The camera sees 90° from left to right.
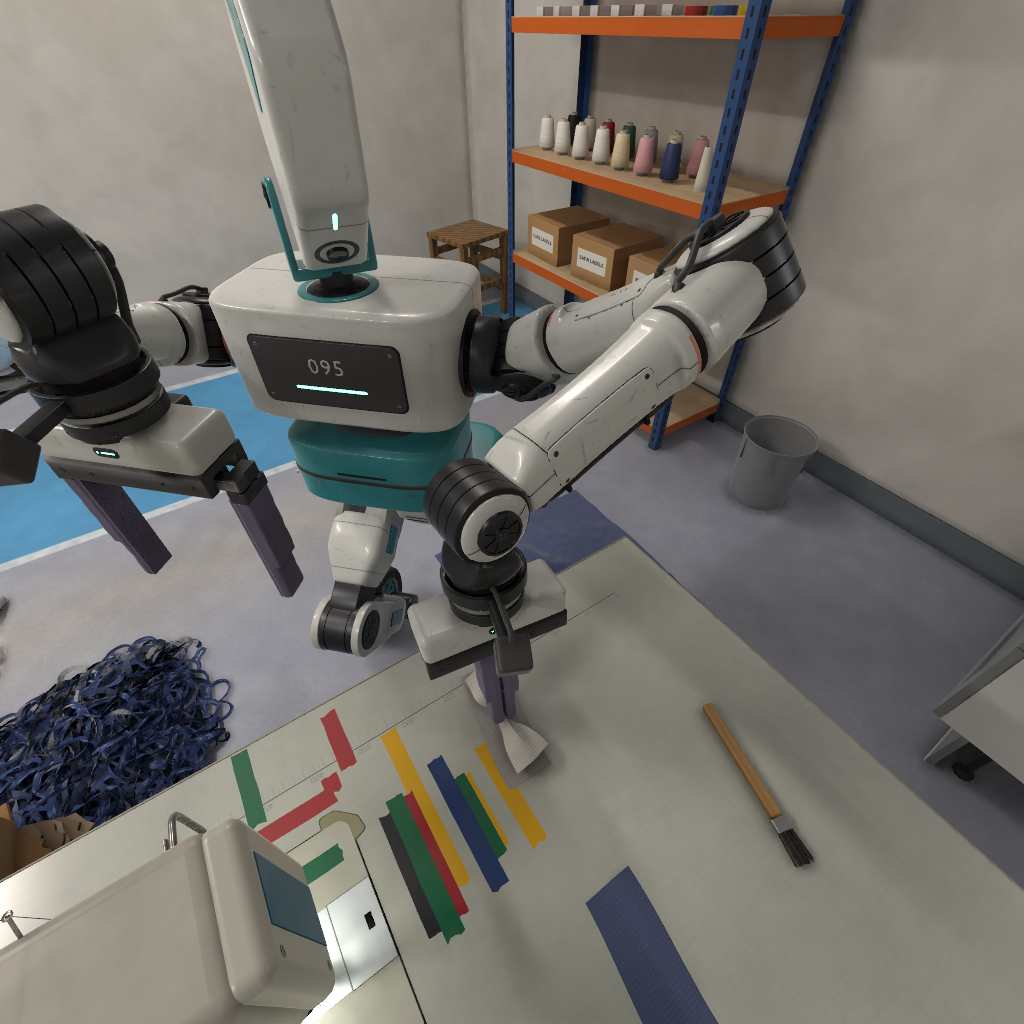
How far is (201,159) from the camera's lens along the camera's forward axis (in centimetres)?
240.4

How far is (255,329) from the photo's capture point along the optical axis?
62.7 centimetres

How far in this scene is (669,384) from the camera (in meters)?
0.38

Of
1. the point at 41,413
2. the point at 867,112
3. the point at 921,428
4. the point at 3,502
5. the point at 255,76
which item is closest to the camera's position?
the point at 41,413

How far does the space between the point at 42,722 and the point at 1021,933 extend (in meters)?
1.83

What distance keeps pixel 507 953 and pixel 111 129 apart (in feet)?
10.48

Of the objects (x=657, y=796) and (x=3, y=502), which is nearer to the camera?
(x=657, y=796)

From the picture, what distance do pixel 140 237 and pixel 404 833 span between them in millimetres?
3071

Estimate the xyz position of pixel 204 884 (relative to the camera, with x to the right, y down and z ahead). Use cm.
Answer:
(-15.9, 19.3, 26.2)

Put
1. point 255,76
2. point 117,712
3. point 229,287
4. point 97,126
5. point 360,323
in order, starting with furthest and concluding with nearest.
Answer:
point 97,126 → point 117,712 → point 229,287 → point 360,323 → point 255,76

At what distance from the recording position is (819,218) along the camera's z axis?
5.337 ft

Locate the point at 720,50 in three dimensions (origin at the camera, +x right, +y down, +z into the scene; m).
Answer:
(0.691, -1.531, 1.675)

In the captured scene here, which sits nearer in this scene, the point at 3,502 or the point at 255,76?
the point at 255,76

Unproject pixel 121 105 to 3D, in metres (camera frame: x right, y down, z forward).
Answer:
(-1.671, -1.740, 2.162)

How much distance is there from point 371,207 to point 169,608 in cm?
248.9

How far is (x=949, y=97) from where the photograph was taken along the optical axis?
50.27 inches

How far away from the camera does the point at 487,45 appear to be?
8.432ft

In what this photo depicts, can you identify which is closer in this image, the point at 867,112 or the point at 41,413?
the point at 41,413

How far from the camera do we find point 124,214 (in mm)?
2367

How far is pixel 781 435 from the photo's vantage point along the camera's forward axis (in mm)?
1847

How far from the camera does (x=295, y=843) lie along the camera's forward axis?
467 mm

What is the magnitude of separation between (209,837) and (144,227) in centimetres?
310.0

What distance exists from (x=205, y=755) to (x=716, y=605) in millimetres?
1458
